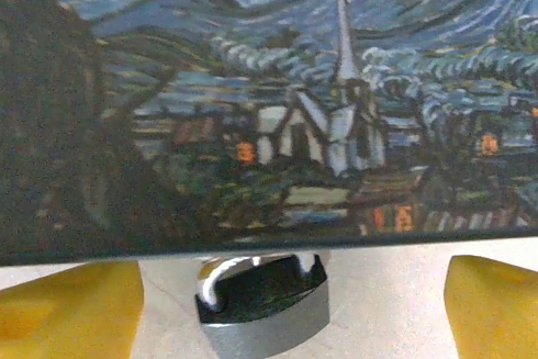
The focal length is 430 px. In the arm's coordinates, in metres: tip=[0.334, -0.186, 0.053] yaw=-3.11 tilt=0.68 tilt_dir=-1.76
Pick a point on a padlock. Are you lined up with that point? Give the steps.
Padlock: pixel (268, 322)
Going straight down, the gripper lands at: (286, 273)
Offset right in the picture ≈ -0.004 m
Offset up in the picture ≈ -0.010 m
Picture right, in the arm's axes = (cos(yaw), sin(yaw)) = (cos(-3.11), sin(-3.11)) = (-1.000, -0.032)
Picture up, in the arm's axes = (-sin(yaw), cos(yaw)) = (0.032, -1.000)
Move = offset right * picture right + offset up * picture up = -0.004 * (-1.000, -0.032) + (-0.010) * (0.032, -1.000) = (0.004, 0.010) m
Goal = tip + move = (0.334, -0.186) + (0.004, 0.010) = (0.338, -0.176) m
Distance to move = sqrt(0.004^2 + 0.010^2) = 0.011 m
Lined up (within 0.02 m)? 0.011 < 0.02, so yes
